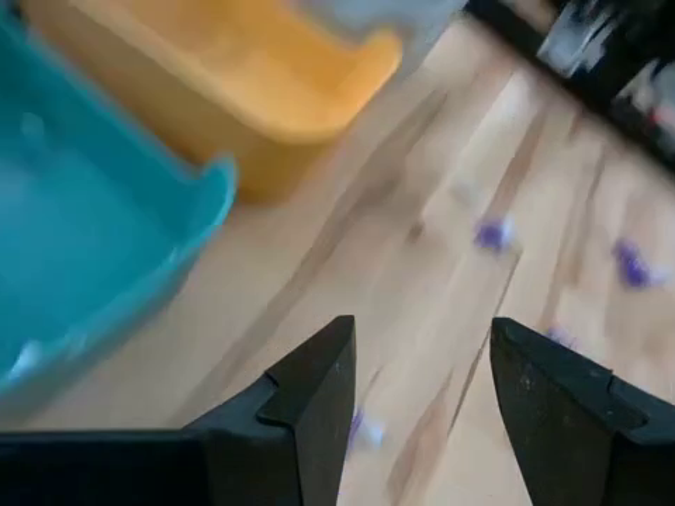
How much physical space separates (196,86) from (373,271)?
0.493 feet

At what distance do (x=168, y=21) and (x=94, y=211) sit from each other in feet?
0.560

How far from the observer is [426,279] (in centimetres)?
31.4

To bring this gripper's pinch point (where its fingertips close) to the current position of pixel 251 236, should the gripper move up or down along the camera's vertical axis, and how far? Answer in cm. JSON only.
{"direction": "up", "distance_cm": 3.0}

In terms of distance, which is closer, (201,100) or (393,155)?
(201,100)

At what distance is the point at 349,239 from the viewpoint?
12.16 inches

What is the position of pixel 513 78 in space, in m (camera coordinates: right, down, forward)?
(0.201, -0.199, 0.500)

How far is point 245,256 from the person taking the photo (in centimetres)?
27.7

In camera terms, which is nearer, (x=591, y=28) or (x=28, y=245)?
(x=28, y=245)

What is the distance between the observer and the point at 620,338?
13.75 inches

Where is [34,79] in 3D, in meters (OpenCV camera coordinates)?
(-0.156, -0.090, 0.252)

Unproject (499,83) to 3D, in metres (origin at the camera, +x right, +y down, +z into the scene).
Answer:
(0.177, -0.185, 0.482)

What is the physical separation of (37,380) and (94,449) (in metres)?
0.148

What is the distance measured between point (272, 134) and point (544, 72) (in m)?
0.437

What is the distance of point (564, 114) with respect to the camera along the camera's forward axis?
499 millimetres

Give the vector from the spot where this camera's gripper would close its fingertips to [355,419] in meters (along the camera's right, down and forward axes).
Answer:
(-0.011, 0.070, 0.139)

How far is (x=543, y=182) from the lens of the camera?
0.419 meters

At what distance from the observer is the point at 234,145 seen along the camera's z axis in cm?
25.1

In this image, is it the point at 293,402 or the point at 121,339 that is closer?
the point at 293,402

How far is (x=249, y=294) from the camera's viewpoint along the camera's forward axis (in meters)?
0.266

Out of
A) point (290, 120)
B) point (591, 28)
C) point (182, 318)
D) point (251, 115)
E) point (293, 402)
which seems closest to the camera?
point (293, 402)

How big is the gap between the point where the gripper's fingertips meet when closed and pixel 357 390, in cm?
16.1

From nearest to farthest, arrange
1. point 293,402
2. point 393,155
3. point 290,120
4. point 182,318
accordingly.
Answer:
point 293,402
point 182,318
point 290,120
point 393,155

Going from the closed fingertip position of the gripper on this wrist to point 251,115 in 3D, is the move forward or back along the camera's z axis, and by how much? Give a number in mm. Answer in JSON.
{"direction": "forward", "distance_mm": 118}

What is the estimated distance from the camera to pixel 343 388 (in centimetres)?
8.5

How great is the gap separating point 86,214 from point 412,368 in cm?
20.1
